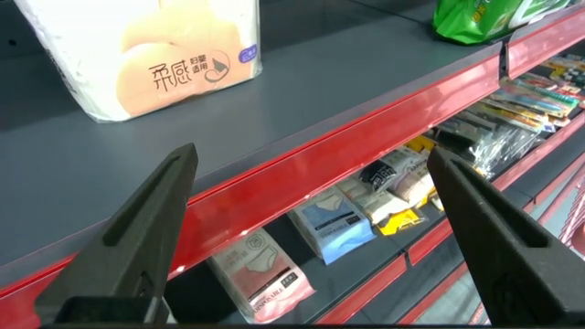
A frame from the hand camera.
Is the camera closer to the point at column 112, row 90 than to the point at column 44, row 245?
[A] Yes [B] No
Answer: [B]
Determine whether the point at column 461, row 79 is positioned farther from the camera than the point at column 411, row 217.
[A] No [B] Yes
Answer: [A]
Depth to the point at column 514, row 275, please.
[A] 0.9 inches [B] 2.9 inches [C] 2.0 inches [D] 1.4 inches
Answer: [B]
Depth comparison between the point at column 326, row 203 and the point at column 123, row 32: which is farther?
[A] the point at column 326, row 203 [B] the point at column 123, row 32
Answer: [A]
